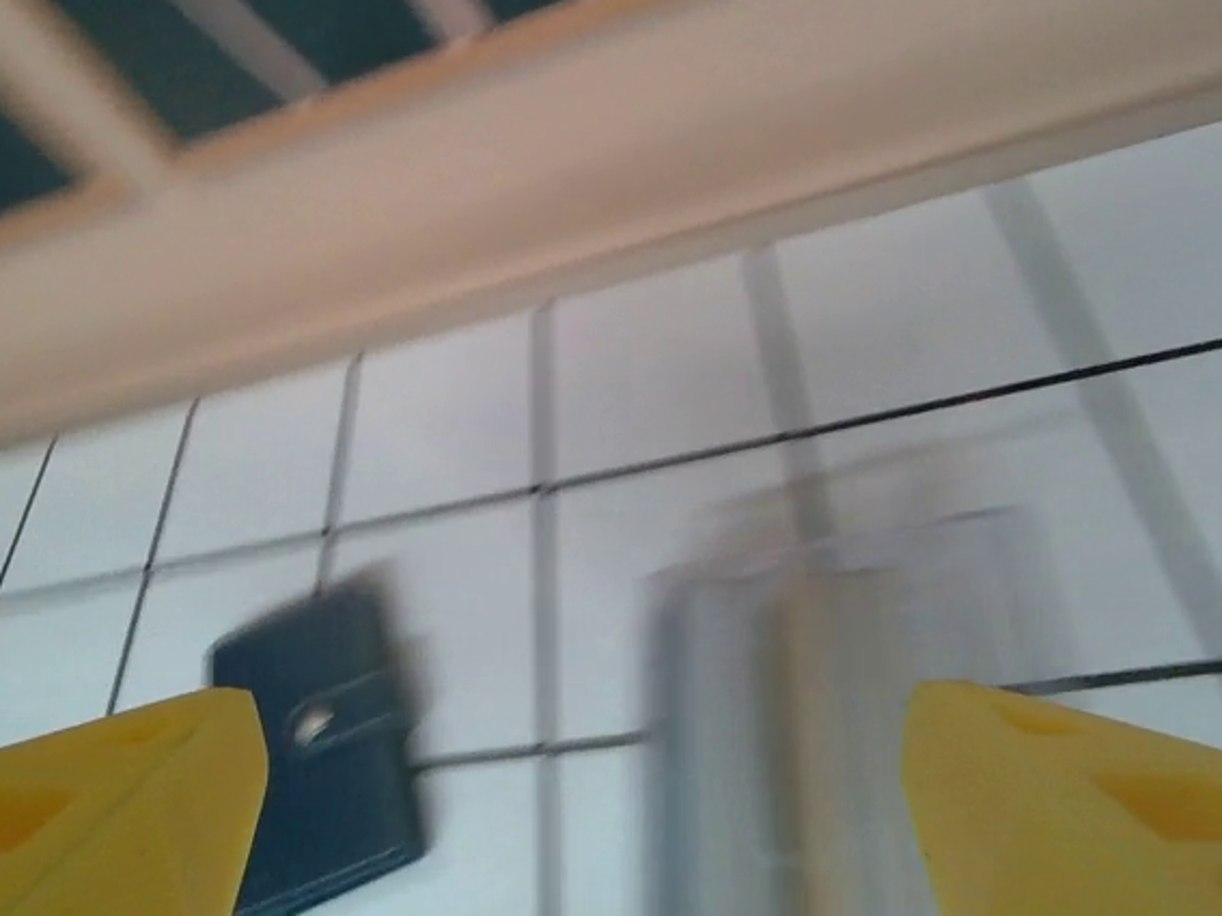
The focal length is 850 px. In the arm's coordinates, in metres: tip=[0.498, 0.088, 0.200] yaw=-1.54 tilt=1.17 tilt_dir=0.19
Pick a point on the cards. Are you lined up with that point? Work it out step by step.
Cards: at (843, 731)
Spot straight below the gripper: (787, 906)
Gap right in the image ~ 0.020 m
Gap up in the image ~ 0.033 m
Image right, in the arm's axes = (cos(yaw), sin(yaw)) = (cos(-1.54), sin(-1.54)) = (0.031, -1.000)
Image up, in the arm's axes = (-sin(yaw), cos(yaw)) = (1.000, 0.031)
Move = gap right * image right + gap up * image up = 0.020 * (0.031, -1.000) + 0.033 * (1.000, 0.031) = (0.034, -0.019) m
New position = tip + move = (0.498, 0.088) + (0.034, -0.019) = (0.532, 0.069) m
Distance to move = sqrt(0.034**2 + (-0.019)**2) = 0.039 m
Lined up (within 0.02 m)? 0.039 >= 0.02, so no
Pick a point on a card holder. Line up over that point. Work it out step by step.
Card holder: at (315, 785)
Spot straight below the gripper: (787, 906)
Gap right in the image ~ -0.158 m
Gap up in the image ~ 0.052 m
Image right, in the arm's axes = (cos(yaw), sin(yaw)) = (cos(-1.54), sin(-1.54)) = (0.031, -1.000)
Image up, in the arm's axes = (-sin(yaw), cos(yaw)) = (1.000, 0.031)
Move = gap right * image right + gap up * image up = -0.158 * (0.031, -1.000) + 0.052 * (1.000, 0.031) = (0.047, 0.160) m
New position = tip + move = (0.498, 0.088) + (0.047, 0.160) = (0.545, 0.248) m
Distance to move = sqrt(0.047**2 + 0.160**2) = 0.167 m
Already lined up (within 0.02 m)? 0.167 >= 0.02, so no
